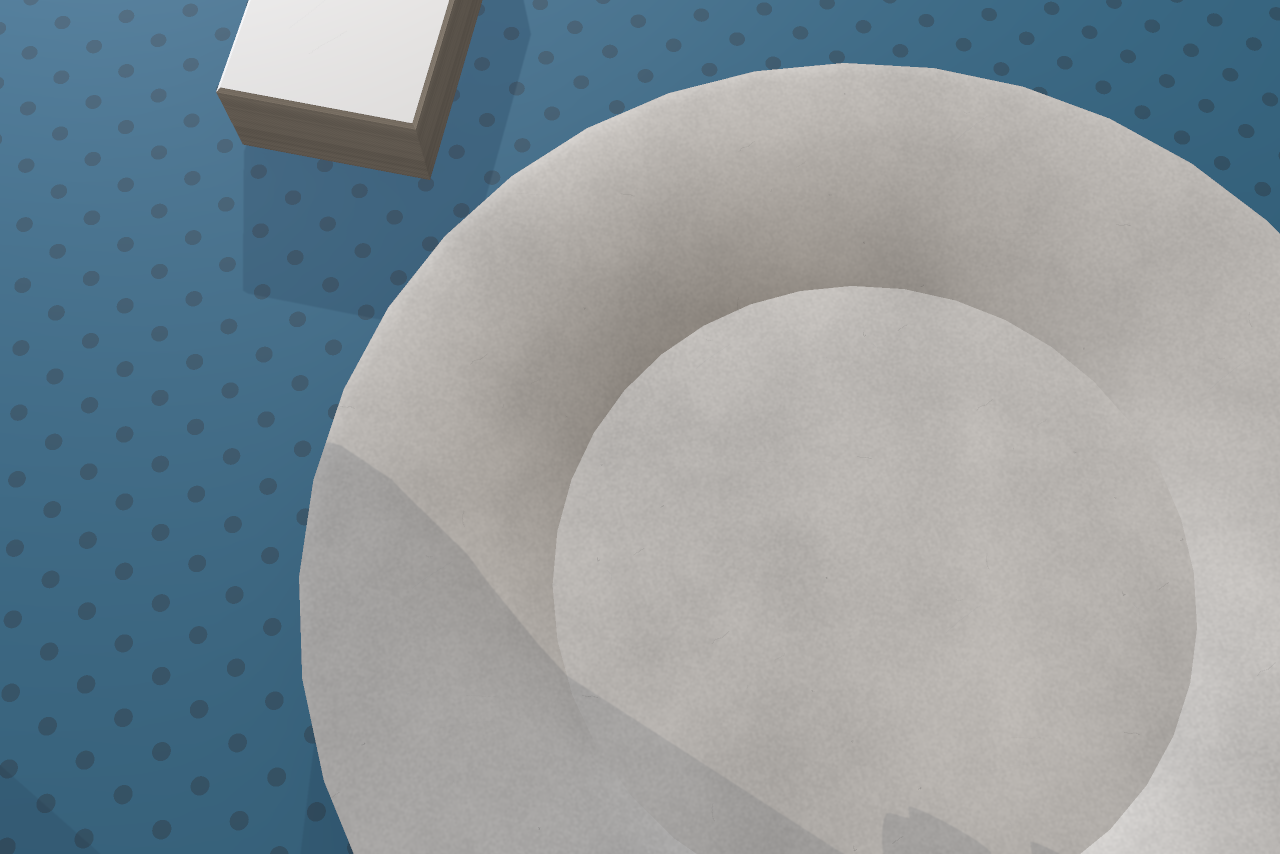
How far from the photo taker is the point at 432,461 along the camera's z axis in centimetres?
27.3

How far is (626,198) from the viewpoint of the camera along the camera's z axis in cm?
29.1

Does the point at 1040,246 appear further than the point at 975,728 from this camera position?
Yes

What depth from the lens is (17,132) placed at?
12.20 inches

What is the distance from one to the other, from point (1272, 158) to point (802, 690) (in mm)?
154

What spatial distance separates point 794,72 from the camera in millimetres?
297

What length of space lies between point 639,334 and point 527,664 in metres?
0.069

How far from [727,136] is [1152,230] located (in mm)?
87

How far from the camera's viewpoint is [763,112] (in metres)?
0.296

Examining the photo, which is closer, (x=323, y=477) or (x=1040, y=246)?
(x=323, y=477)

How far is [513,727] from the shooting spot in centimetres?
26.0

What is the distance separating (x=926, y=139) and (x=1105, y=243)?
41 millimetres

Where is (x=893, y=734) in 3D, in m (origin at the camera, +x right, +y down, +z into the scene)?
(0.046, 0.056, 0.264)

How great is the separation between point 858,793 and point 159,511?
14.3cm

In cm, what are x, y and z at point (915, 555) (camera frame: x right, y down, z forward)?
(5.2, 2.4, 27.5)

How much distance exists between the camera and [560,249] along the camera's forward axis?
28.7 cm

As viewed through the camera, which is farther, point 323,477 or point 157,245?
point 157,245

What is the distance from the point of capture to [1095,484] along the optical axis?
280 millimetres

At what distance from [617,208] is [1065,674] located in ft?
0.407

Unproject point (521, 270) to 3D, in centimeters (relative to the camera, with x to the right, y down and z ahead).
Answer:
(-2.3, -3.1, 28.5)

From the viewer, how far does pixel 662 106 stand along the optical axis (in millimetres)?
295
